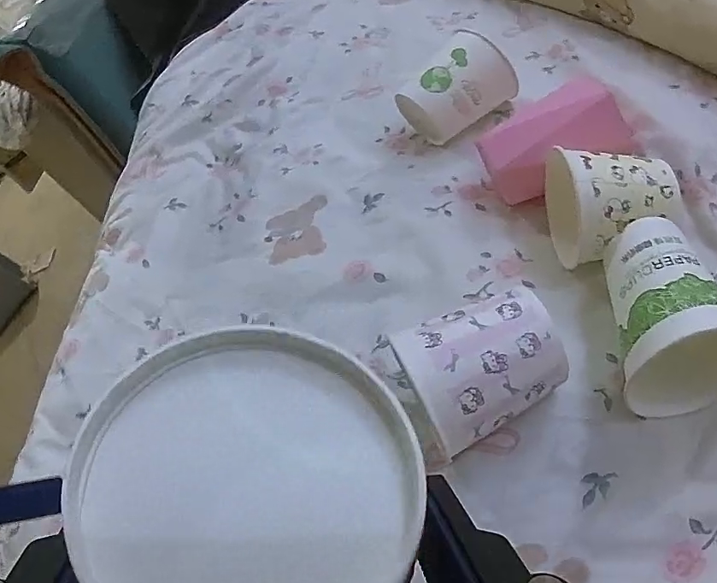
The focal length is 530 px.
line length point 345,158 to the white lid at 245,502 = 37.1 cm
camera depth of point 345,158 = 42.4 cm
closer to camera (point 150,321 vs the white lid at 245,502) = the white lid at 245,502
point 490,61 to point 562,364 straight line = 24.1 cm
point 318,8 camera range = 60.2 cm
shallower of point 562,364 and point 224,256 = point 562,364
